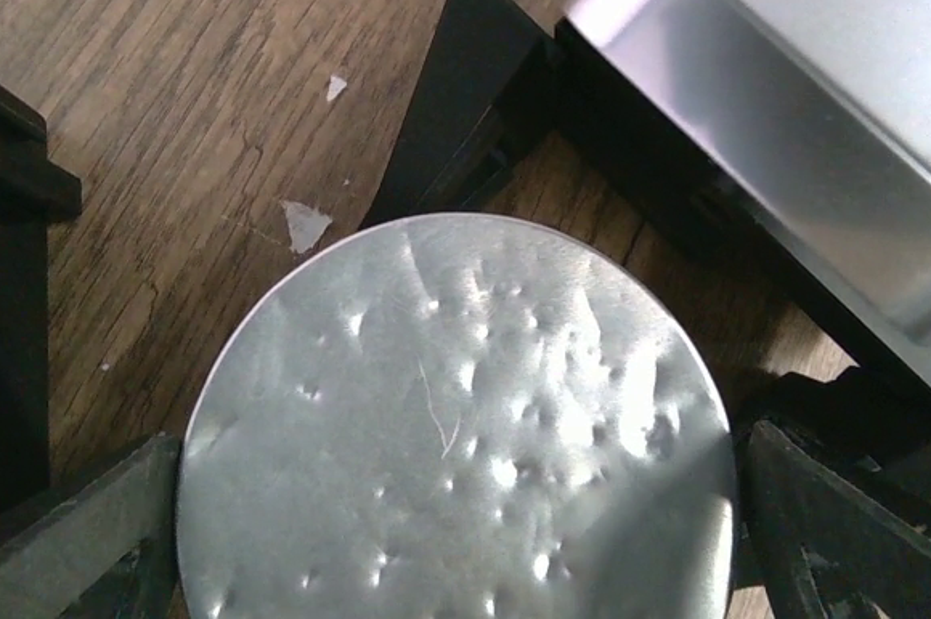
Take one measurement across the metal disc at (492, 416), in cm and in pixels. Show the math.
Physical size ≈ 8.0 cm
Edges: (193, 416), (724, 416)
Apparent size = 724 - 193 = 531 px
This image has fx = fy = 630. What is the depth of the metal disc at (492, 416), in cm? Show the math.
Depth = focal length · physical size / apparent size = 630 · 8.0 / 531 = 9.5 cm
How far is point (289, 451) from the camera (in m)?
0.09
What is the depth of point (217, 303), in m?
0.16
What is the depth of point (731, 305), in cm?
16.6
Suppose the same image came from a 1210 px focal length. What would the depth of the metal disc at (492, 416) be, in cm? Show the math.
Depth = focal length · physical size / apparent size = 1210 · 8.0 / 531 = 18.2 cm
